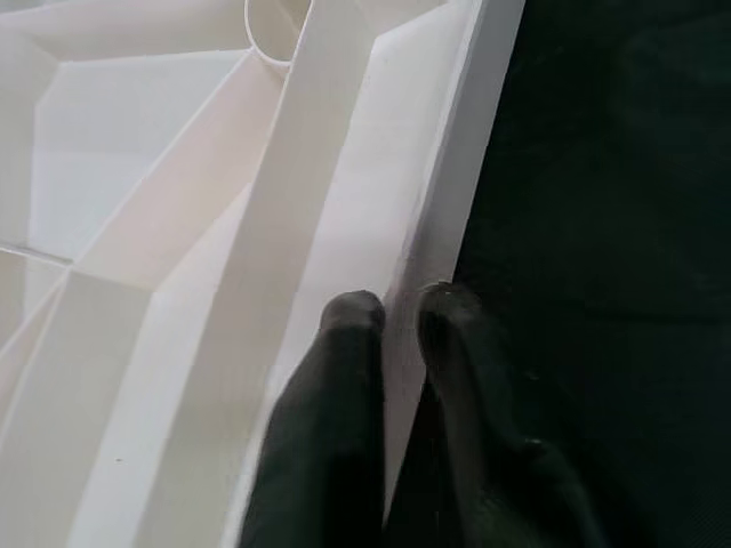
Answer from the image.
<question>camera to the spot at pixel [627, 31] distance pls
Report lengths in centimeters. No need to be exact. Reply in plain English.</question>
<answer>Measured from the camera, the spot at pixel [627, 31] is 14 centimeters away.</answer>
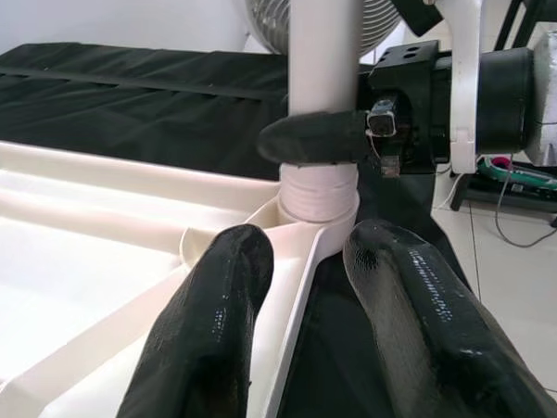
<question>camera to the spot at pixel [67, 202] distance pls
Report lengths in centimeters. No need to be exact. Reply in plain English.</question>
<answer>Measured from the camera, the spot at pixel [67, 202] is 27 centimeters away.</answer>
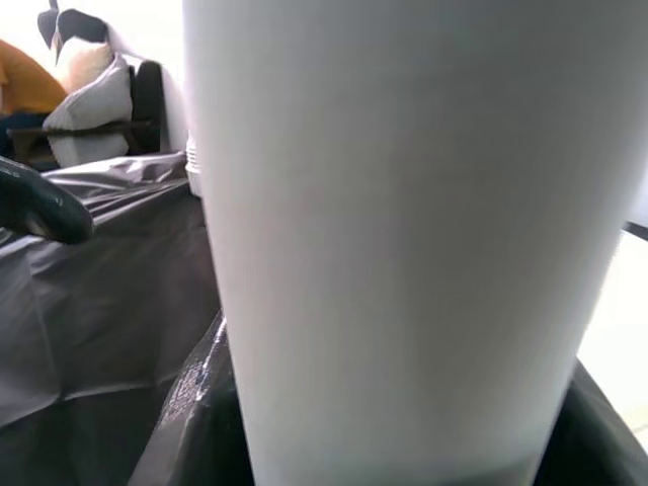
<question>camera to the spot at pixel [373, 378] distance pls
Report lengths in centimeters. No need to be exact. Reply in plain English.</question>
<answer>Measured from the camera, the spot at pixel [373, 378] is 5 centimeters away.</answer>
